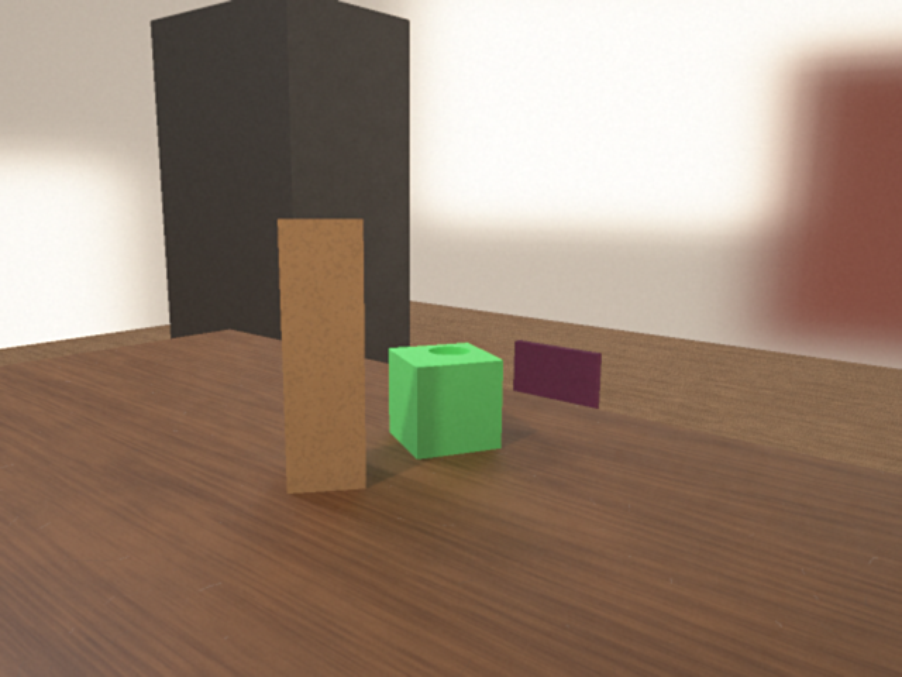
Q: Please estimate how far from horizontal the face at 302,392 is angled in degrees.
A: 90°
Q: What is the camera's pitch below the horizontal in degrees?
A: 11°
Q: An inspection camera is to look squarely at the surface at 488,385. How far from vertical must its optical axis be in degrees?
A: 90°
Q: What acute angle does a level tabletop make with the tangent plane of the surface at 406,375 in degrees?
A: 90°
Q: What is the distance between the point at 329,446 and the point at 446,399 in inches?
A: 4 inches
